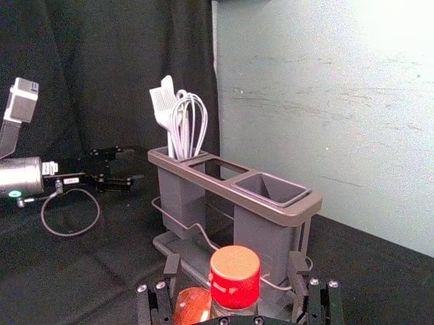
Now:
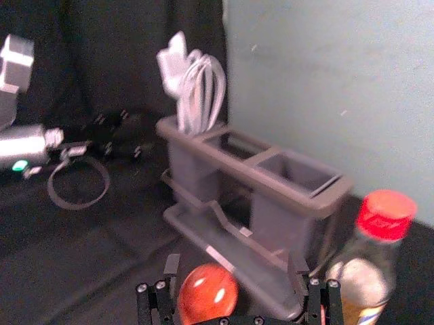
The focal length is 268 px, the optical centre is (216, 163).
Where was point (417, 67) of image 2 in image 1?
[386, 106]
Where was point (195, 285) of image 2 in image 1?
[181, 306]
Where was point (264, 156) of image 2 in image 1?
[243, 176]
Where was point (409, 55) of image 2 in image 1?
[378, 96]
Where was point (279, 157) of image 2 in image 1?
[258, 177]
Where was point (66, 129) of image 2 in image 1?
[61, 162]
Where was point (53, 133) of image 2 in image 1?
[49, 164]
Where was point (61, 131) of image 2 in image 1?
[56, 163]
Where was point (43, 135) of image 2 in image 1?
[39, 166]
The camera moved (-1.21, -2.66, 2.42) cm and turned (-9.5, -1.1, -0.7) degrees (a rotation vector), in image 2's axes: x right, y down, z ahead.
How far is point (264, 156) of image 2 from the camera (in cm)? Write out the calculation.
Same point in image 1: (243, 176)
Lens distortion: small
Without the rotation = (243, 176) rotated by (9.5, 1.1, 0.7) degrees = (248, 132)
Parallax in y = 132 - 156 = -24 px
Pixels from centre = 132 - 163 = -31 px
Depth = (focal length * move down - pixels from centre * move ahead) / parallax = (268 * (-2.66) - (-31) * 2.42) / (-24) = (-712.88 - (-75.02)) / (-24) = -637.86 / (-24) = 26.6 cm
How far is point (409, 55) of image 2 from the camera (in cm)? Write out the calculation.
Same point in image 1: (378, 96)
Lens distortion: small
Without the rotation = (378, 96) rotated by (9.5, 1.1, 0.7) degrees = (396, 47)
Parallax in x = 396 - 409 = -13 px
Pixels from centre = 396 - 216 = 180 px
Depth = (focal length * move right - pixels from centre * move ahead) / parallax = (268 * (-1.21) - 180 * 2.42) / (-13) = (-324.28 - 435.6) / (-13) = -759.88 / (-13) = 58.5 cm
